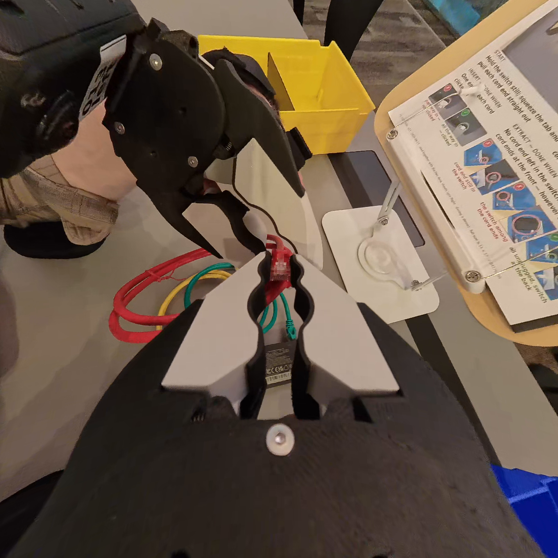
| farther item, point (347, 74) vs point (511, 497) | point (347, 74) |
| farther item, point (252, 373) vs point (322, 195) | point (322, 195) |
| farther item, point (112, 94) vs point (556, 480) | point (556, 480) |
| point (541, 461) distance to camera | 345 mm |
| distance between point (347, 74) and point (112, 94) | 521 mm |
